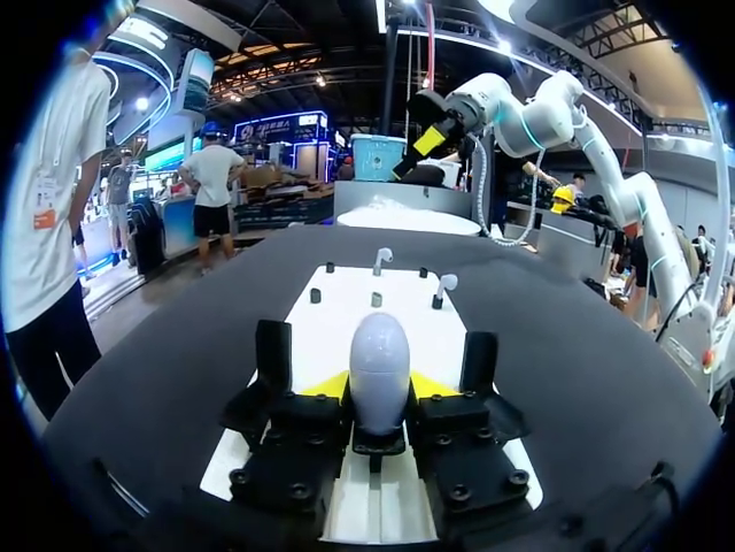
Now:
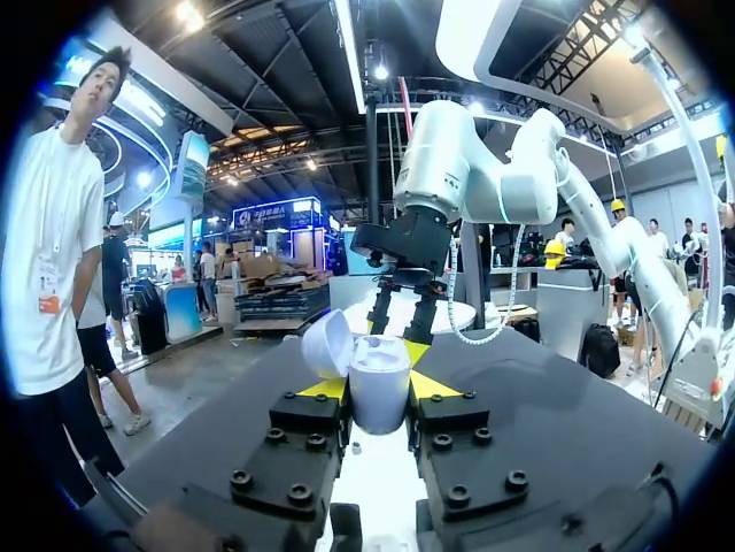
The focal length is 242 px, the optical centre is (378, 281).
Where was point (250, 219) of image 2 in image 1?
[253, 132]
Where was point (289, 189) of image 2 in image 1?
[296, 103]
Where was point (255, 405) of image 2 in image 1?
[259, 272]
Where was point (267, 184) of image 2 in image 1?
[272, 99]
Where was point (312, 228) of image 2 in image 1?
[317, 142]
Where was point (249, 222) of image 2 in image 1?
[252, 136]
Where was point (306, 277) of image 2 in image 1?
[307, 187]
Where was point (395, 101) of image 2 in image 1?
[419, 25]
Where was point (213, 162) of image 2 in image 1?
[215, 81]
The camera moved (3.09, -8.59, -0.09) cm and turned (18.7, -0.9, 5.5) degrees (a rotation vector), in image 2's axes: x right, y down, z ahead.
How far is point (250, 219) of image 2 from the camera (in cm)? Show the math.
Match in image 1: (253, 132)
Lens distortion: too large to triangulate
Depth by eye: about 526.3 cm
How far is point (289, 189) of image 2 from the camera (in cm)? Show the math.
Match in image 1: (296, 103)
Lens distortion: too large to triangulate
Depth by eye: about 556.0 cm
